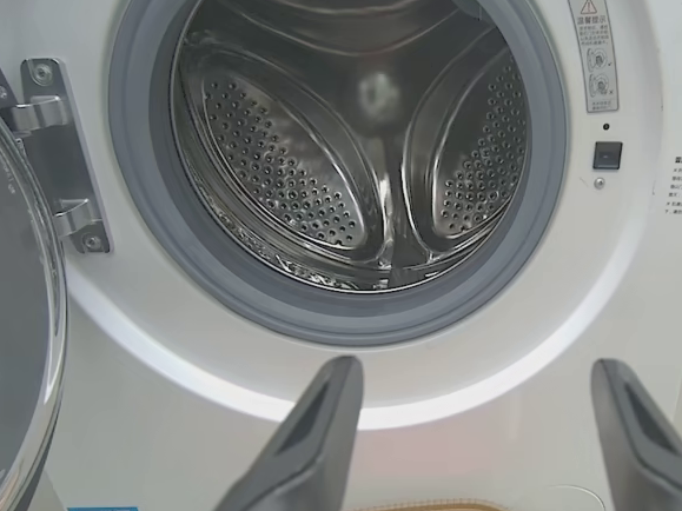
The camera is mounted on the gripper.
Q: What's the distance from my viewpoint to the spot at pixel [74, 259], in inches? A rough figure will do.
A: 20 inches
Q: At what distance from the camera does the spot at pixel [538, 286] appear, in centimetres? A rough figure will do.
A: 46 centimetres
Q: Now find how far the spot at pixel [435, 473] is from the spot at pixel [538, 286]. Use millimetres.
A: 205 millimetres
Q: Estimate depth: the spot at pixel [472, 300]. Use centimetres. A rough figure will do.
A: 47 centimetres
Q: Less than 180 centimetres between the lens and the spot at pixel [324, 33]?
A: yes
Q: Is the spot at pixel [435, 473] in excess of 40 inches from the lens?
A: no
